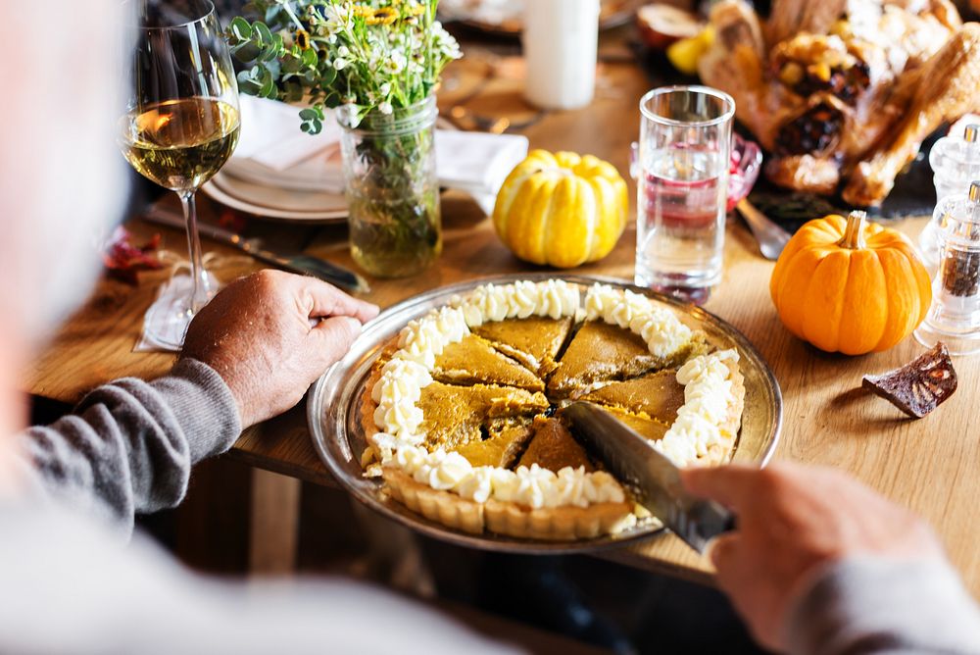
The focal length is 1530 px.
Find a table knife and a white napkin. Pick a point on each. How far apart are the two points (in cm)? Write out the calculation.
Table knife: at (267, 254), depth: about 119.9 cm
White napkin: at (323, 161), depth: about 125.3 cm
Difference across the image: about 8.8 cm
Depth difference = 125.3 - 119.9 = 5.4 cm
Straight-line distance = sqrt(difference across the image^2 + depth difference^2) = sqrt(8.8^2 + 5.4^2) = 10.3 cm
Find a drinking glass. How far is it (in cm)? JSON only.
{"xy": [682, 188], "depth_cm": 112.0}
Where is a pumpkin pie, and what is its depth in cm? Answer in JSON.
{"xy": [514, 397], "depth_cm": 101.6}
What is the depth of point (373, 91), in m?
1.08
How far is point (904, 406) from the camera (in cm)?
100.6
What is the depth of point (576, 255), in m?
1.16
